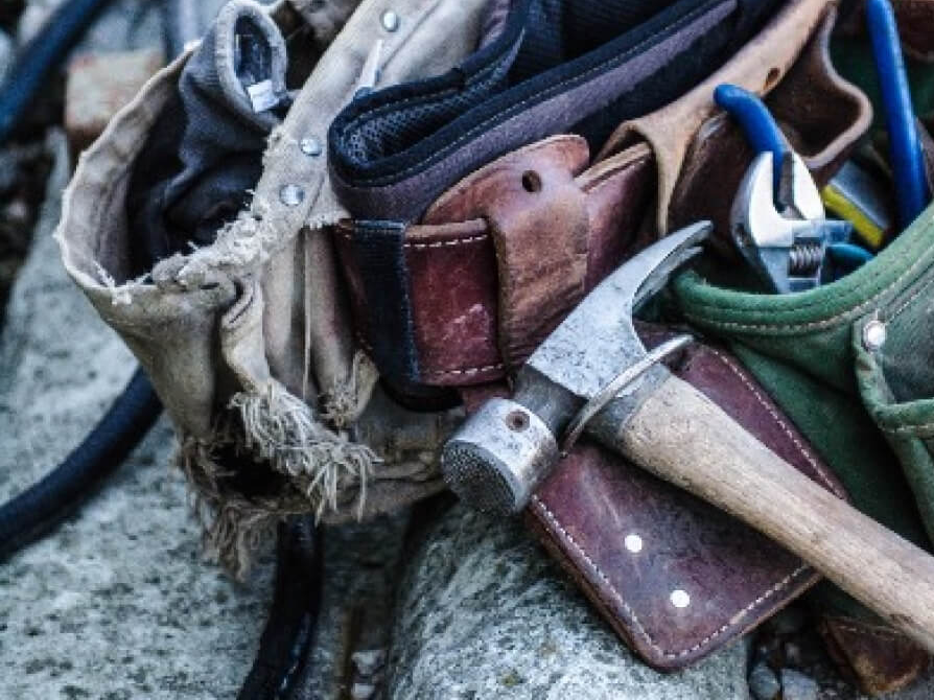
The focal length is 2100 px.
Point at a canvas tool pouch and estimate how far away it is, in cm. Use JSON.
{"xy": [266, 242], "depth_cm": 76.7}
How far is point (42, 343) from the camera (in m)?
1.026
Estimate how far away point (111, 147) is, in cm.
81.5
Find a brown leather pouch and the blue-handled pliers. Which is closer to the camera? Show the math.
Brown leather pouch: at (592, 487), depth ≈ 78.4 cm
Blue-handled pliers: at (897, 112), depth ≈ 87.4 cm
Depths: 78.4 < 87.4
Answer: brown leather pouch
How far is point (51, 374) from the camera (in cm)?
100.6
